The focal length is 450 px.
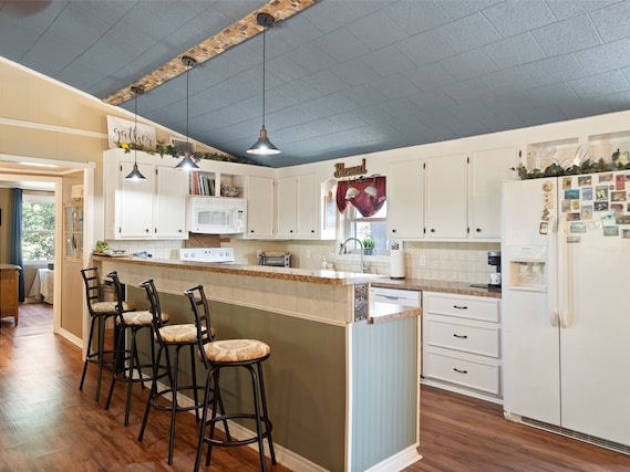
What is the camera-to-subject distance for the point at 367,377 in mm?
2384

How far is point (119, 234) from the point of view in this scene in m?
4.64

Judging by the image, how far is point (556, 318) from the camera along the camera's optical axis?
294 cm

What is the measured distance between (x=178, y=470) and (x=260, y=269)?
3.99ft

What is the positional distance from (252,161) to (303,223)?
1.09m

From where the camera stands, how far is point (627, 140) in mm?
3343

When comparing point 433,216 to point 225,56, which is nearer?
point 225,56

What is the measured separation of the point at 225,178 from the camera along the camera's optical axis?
222 inches

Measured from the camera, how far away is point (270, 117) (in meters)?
4.48

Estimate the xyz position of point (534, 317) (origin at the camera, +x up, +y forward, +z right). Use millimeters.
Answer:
(-567, 3081, 1517)

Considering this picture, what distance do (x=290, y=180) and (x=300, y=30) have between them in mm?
2741

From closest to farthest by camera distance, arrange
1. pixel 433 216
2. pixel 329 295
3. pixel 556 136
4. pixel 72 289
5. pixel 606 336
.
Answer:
pixel 329 295 → pixel 606 336 → pixel 556 136 → pixel 433 216 → pixel 72 289

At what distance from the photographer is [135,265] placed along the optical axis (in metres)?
4.15

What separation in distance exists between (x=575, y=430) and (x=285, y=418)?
1.92 m

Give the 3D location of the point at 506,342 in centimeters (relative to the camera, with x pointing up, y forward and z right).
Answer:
(-77, 325, 140)

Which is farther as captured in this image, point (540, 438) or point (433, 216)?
point (433, 216)

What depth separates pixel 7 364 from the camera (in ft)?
15.1

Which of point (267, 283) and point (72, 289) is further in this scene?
point (72, 289)

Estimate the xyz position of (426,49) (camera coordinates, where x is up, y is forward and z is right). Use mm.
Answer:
(1255, 2992, 750)

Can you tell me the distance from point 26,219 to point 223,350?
8351 mm

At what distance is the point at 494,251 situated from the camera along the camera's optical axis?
395 centimetres

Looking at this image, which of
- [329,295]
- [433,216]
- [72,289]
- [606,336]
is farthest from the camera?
[72,289]

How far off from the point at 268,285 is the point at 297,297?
10.3 inches
